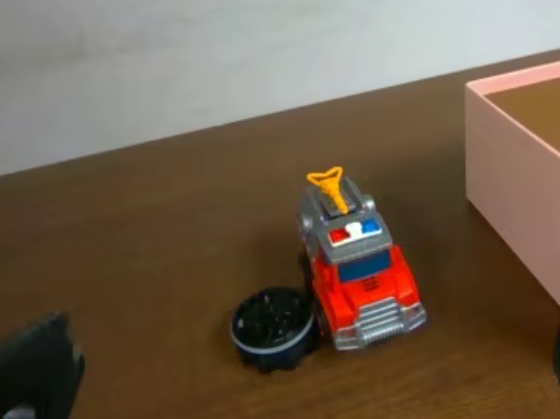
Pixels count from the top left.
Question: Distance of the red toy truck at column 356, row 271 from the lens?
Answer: 28.6 cm

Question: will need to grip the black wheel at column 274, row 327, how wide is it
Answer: 5.2 cm

